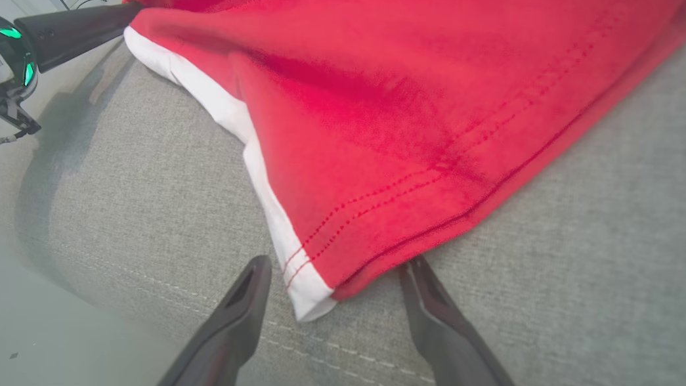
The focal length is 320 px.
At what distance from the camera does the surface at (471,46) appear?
about 10.6 centimetres
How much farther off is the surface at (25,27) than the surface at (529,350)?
about 11.2 centimetres
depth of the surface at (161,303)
about 14.4 centimetres
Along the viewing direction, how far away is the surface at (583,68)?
about 9.2 centimetres
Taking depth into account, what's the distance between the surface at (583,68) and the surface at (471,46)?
about 3.1 centimetres
